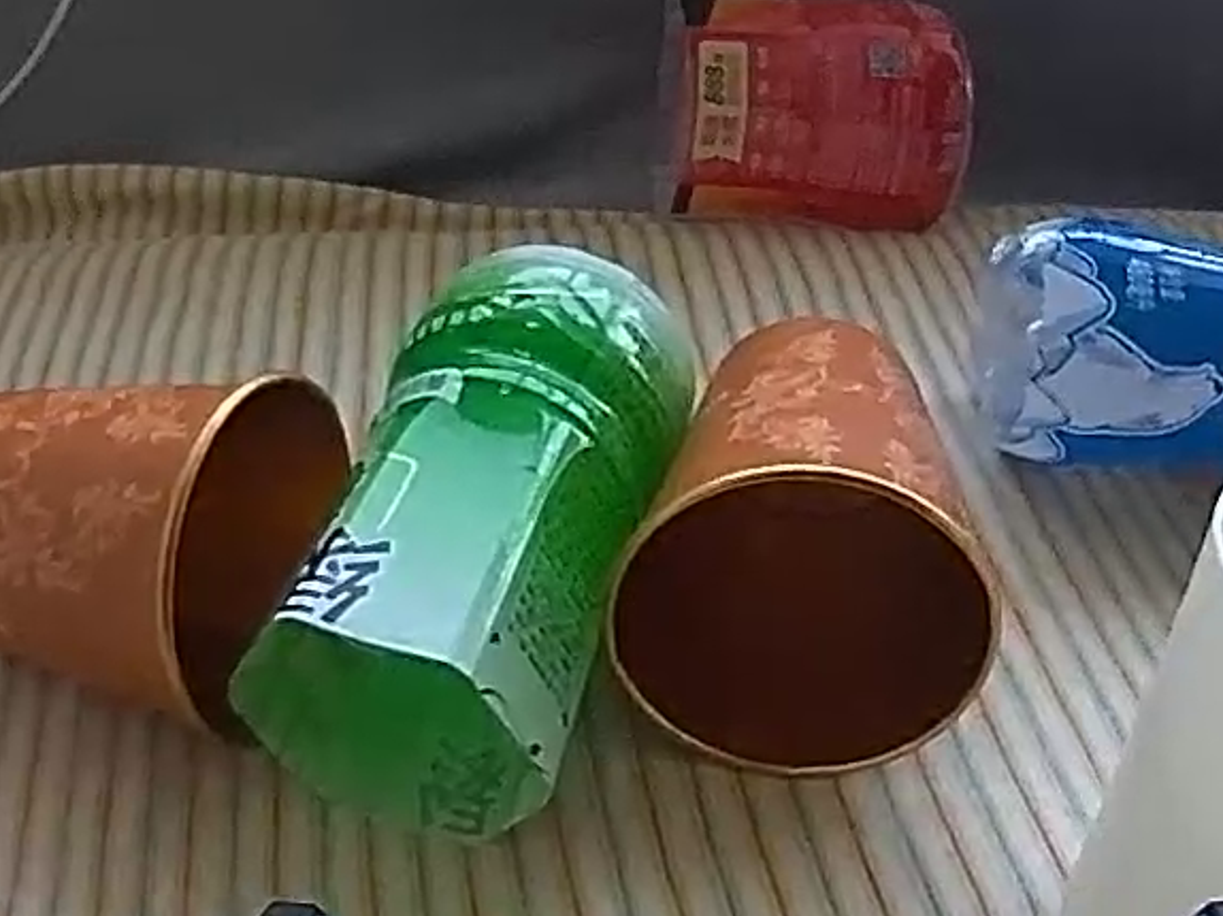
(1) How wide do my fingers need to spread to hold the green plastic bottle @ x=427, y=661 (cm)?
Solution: About 5 centimetres, judging by the image.
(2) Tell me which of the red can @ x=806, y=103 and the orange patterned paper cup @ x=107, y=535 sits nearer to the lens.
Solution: The orange patterned paper cup is in front.
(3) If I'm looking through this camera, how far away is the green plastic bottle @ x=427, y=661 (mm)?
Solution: Roughly 205 millimetres.
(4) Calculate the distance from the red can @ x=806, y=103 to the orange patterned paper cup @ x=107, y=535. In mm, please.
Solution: 266 millimetres or so.
